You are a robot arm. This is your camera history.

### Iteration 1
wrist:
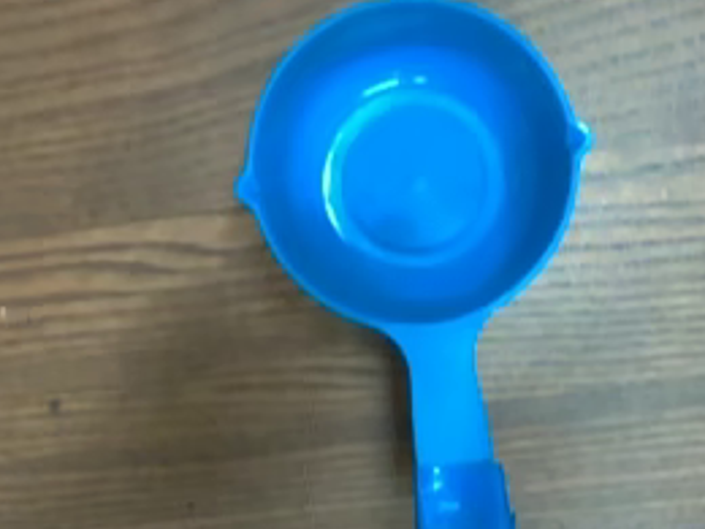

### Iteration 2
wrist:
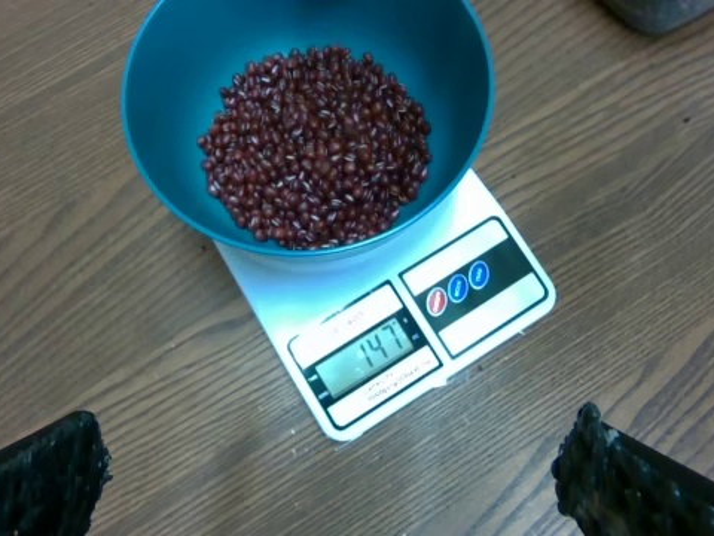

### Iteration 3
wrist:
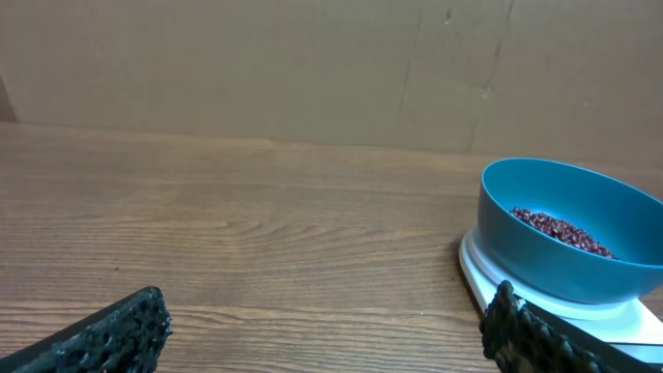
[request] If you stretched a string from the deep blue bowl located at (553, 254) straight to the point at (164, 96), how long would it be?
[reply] 59.1 centimeters.
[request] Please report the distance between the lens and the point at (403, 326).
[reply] 28.9 centimeters.
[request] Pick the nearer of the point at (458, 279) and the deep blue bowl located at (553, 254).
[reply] The deep blue bowl located at (553, 254).
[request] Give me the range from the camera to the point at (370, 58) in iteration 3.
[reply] 55.5 centimeters.
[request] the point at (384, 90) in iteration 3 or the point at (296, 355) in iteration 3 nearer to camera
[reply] The point at (296, 355) in iteration 3.
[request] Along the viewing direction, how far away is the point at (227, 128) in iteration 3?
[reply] 60.3 centimeters.
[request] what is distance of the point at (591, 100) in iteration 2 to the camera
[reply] 32.6 centimeters.
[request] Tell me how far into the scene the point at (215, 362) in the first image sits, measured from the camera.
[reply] 28.3 centimeters.
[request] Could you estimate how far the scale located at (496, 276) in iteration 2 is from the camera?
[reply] 27.6 centimeters.
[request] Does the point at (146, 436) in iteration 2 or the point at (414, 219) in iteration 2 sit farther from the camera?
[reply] The point at (146, 436) in iteration 2.
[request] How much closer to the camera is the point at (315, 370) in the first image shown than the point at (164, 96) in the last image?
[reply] 29.0 centimeters.
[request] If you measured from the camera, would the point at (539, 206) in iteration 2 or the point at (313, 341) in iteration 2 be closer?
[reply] The point at (313, 341) in iteration 2.
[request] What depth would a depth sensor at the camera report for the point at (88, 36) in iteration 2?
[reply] 34.8 centimeters.
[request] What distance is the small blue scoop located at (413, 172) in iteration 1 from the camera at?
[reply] 27.4 centimeters.
